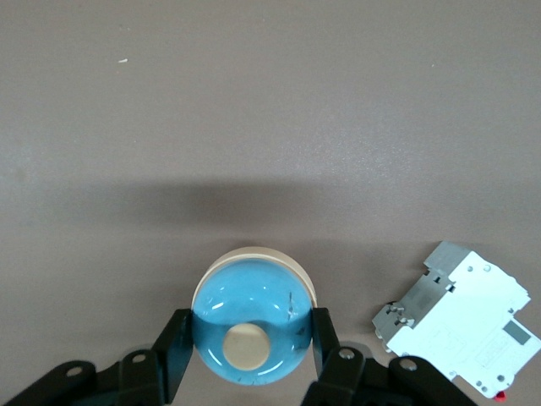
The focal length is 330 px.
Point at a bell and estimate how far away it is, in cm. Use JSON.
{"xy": [254, 325], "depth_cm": 13.3}
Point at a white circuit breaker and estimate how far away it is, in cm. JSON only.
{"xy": [456, 325], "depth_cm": 18.3}
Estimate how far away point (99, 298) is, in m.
0.229
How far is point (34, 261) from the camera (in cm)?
23.0
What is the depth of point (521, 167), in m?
0.208
